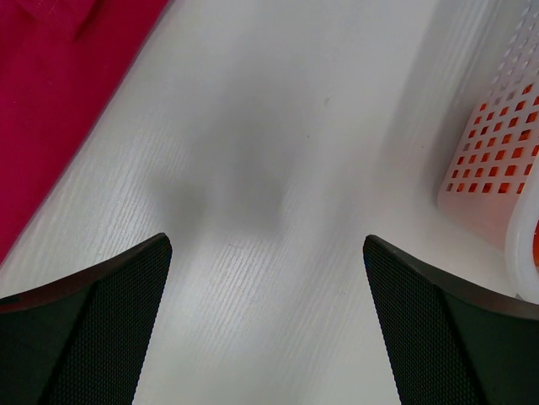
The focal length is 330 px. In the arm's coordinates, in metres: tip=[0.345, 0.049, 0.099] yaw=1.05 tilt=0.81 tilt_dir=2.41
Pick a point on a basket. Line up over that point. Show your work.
Basket: at (489, 190)
Spot straight below the gripper: (241, 217)
Error right in the picture ≈ 0.139 m
Error up in the picture ≈ 0.022 m
Picture right, in the arm's axes = (cos(yaw), sin(yaw)) = (cos(1.05), sin(1.05)) = (0.498, 0.867)
Picture up, in the arm's axes = (-sin(yaw), cos(yaw)) = (-0.867, 0.498)
Move = error right × picture right + error up × picture up = 0.139 × (0.498, 0.867) + 0.022 × (-0.867, 0.498) = (0.050, 0.131) m
New position = tip + move = (0.345, 0.049) + (0.050, 0.131) = (0.395, 0.180) m
Distance to move = √(0.050² + 0.131²) = 0.140 m
Lined up before the move (within 0.02 m)? 0.140 ≥ 0.02, so no
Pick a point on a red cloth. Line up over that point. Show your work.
Red cloth: at (68, 51)
Spot straight below the gripper: (241, 217)
Error right in the picture ≈ -0.100 m
Error up in the picture ≈ 0.098 m
Picture right, in the arm's axes = (cos(yaw), sin(yaw)) = (cos(1.05), sin(1.05)) = (0.498, 0.867)
Picture up, in the arm's axes = (-sin(yaw), cos(yaw)) = (-0.867, 0.498)
Move = error right × picture right + error up × picture up = -0.100 × (0.498, 0.867) + 0.098 × (-0.867, 0.498) = (-0.135, -0.038) m
New position = tip + move = (0.345, 0.049) + (-0.135, -0.038) = (0.210, 0.011) m
Distance to move = √((-0.135)² + (-0.038)²) = 0.140 m
Lined up before the move (within 0.02 m)? 0.140 ≥ 0.02, so no
